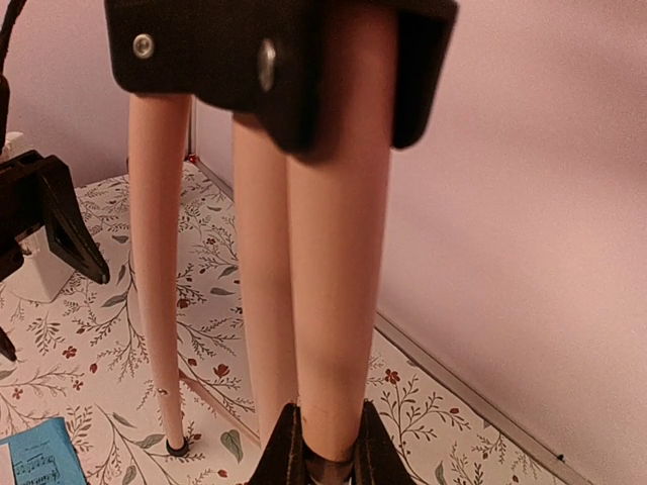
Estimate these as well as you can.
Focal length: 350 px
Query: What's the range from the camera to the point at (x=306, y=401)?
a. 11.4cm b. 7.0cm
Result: b
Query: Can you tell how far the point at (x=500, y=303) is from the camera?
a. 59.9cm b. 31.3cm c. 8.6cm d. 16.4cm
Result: b
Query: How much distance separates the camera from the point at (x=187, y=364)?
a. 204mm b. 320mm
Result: b
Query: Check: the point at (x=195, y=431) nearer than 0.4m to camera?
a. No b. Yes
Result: b
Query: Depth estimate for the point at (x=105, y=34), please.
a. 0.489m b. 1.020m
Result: a
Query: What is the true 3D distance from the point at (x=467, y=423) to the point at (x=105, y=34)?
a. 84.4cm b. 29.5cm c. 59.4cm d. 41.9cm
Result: a
